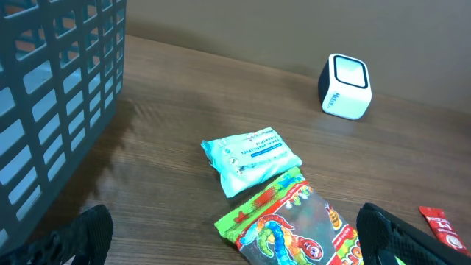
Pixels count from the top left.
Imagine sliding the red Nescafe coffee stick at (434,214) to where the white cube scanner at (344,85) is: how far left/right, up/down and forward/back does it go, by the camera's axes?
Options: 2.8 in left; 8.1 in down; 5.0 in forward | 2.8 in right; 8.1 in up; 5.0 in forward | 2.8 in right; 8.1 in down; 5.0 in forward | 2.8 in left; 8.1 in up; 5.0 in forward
2.8 in left; 8.1 in up; 5.0 in forward
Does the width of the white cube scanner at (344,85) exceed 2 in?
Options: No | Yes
Yes
